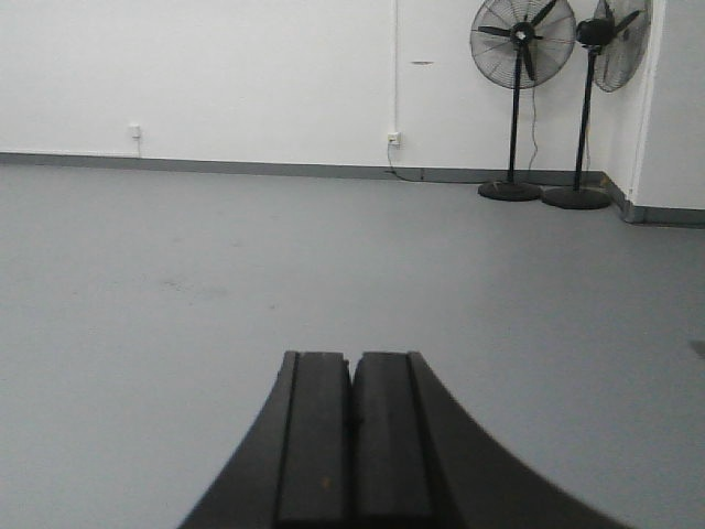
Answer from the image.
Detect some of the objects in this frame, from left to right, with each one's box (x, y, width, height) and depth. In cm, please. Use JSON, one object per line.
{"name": "white wall socket", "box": [387, 132, 14, 15], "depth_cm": 376.5}
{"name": "black pedestal fan", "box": [470, 0, 105, 202], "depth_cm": 323.4}
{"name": "black pedestal fan", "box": [542, 0, 109, 209], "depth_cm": 305.7}

